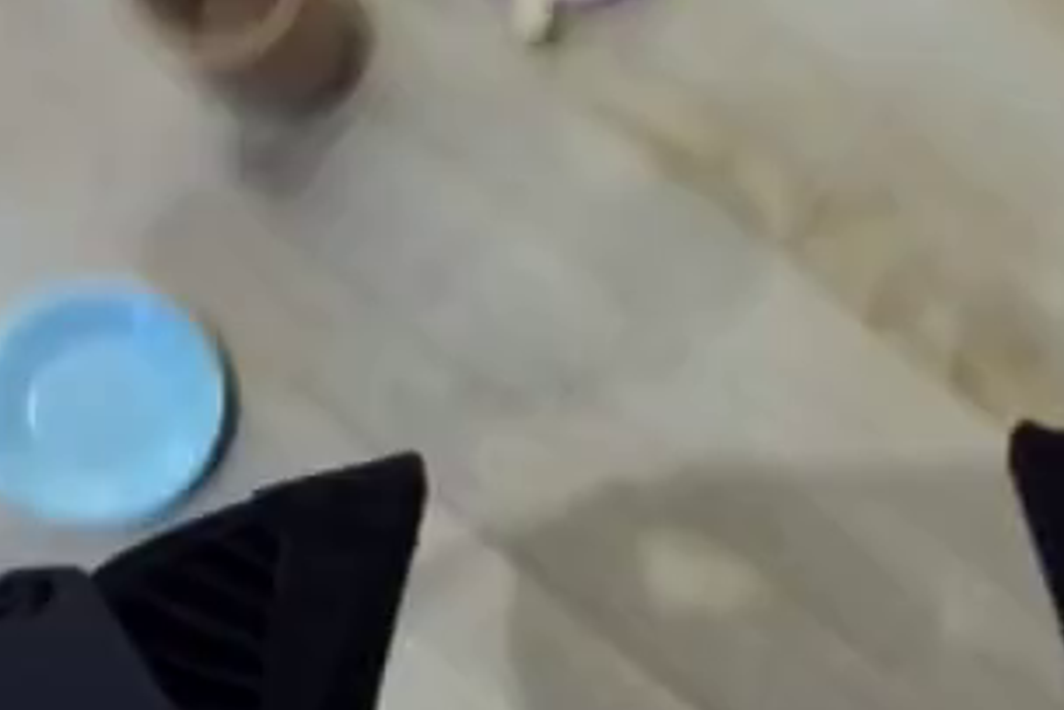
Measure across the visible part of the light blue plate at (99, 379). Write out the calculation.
Real size ≈ 7.5 cm
Edges: (96, 285), (96, 522)
Size in pixels = 522 - 285 = 237 px
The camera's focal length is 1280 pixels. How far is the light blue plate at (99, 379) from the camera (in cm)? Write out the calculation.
Depth = focal length × real size / size in pixels = 1280 × 7.5 / 237 = 40.5 cm
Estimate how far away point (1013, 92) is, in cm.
44.3
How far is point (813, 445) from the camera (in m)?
0.426
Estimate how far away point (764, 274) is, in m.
0.431
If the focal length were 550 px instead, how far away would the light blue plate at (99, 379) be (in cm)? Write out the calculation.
Depth = focal length × real size / size in pixels = 550 × 7.5 / 237 = 17.4 cm
